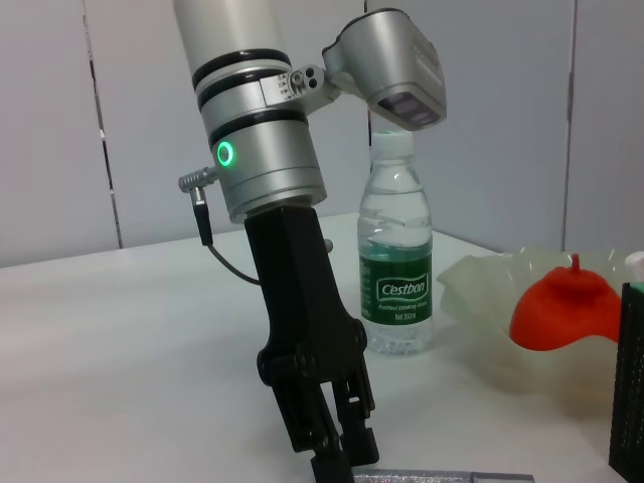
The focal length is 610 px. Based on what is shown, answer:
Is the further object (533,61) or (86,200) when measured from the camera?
(86,200)

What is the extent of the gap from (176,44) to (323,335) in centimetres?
64.6

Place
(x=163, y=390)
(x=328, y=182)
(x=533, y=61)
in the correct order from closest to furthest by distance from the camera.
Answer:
(x=163, y=390) < (x=533, y=61) < (x=328, y=182)

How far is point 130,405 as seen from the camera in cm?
44.2

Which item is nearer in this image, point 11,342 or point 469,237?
point 11,342

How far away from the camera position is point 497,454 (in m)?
0.36

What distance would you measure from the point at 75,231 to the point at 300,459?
0.60 meters

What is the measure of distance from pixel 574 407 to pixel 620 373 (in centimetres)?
8.6

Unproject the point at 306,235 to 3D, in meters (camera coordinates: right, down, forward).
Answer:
(-0.011, -0.004, 0.311)

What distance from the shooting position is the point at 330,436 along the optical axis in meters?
0.31

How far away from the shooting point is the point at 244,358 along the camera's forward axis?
50.4 cm

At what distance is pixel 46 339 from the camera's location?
56.4 centimetres

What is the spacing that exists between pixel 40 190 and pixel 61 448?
51.2 cm

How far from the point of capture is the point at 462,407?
41.6 cm

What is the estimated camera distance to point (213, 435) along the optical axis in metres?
0.40

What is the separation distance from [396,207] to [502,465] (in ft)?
0.64

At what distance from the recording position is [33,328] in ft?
1.94

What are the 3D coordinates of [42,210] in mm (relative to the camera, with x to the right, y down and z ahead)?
(-381, -43, 821)

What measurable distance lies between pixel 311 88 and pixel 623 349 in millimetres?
214

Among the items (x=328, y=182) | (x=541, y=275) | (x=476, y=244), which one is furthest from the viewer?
(x=328, y=182)

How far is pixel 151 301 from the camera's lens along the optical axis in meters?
0.65

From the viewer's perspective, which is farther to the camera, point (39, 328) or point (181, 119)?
point (181, 119)

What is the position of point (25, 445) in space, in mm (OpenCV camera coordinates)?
(-197, 131, 399)
